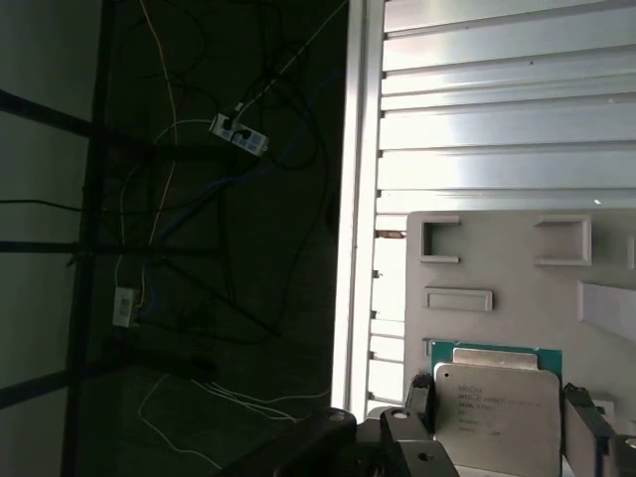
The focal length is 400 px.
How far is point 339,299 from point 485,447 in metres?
0.27

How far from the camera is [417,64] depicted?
0.38 m

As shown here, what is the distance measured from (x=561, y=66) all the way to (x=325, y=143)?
956 mm

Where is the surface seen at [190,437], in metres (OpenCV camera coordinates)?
(-0.443, 0.674, 1.374)

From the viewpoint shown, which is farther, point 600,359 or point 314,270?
point 314,270

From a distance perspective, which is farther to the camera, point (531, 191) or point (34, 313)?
point (34, 313)

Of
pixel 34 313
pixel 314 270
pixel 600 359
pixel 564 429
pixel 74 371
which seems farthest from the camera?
pixel 74 371

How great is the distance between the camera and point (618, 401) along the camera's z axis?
0.31 metres

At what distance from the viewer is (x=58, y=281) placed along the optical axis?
4.854 feet

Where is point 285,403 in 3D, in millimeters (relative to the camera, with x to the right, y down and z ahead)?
(-97, 502, 1248)

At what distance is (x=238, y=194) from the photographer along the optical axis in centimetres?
135.8

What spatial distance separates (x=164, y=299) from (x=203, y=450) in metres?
0.55

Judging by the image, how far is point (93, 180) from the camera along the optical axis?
5.053ft

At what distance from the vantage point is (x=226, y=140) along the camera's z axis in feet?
4.56

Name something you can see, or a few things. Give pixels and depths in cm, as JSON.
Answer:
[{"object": "tray", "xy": [516, 269], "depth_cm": 33.4}, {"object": "cpu", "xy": [498, 401], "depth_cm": 12.3}]

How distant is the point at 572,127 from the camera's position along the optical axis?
0.33 m

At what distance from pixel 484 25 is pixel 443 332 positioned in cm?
28.3

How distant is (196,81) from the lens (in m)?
1.44
